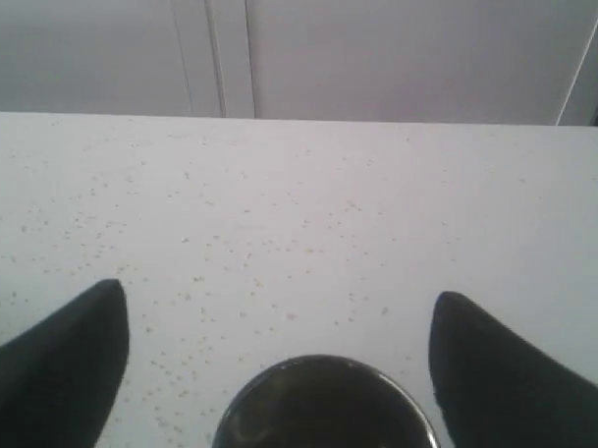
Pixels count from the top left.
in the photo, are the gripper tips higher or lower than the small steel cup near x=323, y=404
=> Higher.
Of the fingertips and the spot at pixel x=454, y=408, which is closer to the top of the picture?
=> The fingertips.
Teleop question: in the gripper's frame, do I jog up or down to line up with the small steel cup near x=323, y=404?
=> Down.
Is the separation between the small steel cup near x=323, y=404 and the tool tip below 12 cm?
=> Yes.
